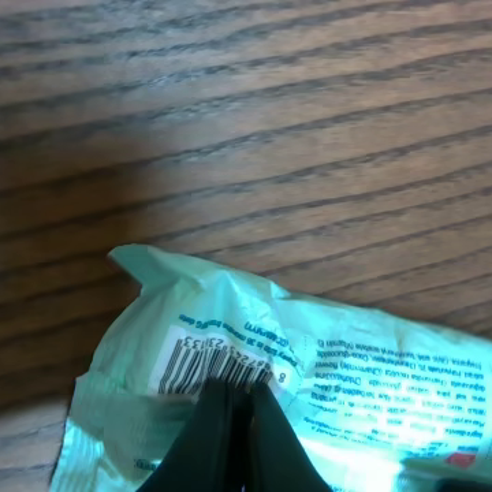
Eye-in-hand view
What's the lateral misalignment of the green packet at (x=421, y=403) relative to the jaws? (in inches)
right 1.7 in

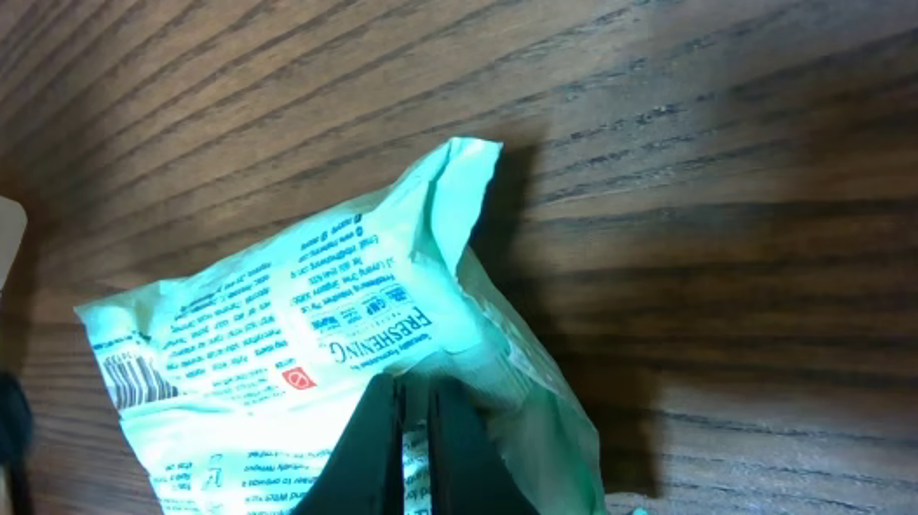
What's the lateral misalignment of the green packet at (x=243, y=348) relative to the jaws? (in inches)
left 1.4 in

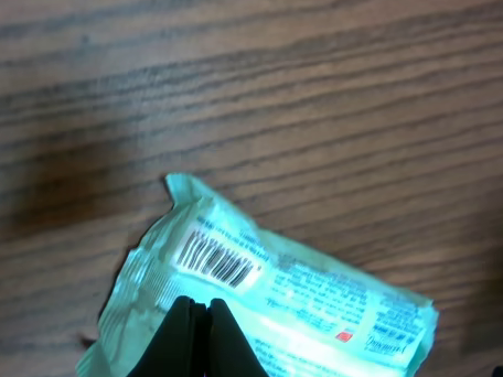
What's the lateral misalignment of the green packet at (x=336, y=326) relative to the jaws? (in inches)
right 2.0 in

